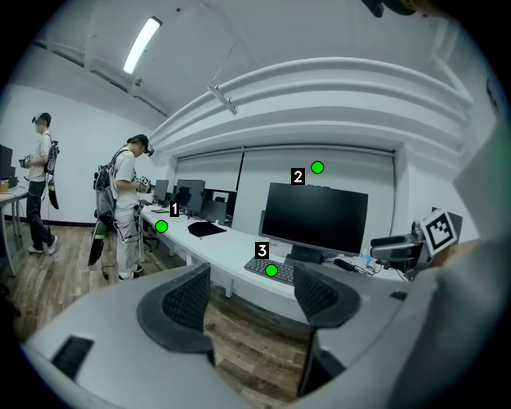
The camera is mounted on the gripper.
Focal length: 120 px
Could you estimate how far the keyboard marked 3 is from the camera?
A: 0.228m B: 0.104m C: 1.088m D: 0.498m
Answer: D: 0.498m
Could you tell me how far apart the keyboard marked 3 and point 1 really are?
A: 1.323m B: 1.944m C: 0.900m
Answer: C: 0.900m
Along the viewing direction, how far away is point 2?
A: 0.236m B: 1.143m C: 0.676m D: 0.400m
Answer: B: 1.143m
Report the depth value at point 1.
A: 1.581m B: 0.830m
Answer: B: 0.830m
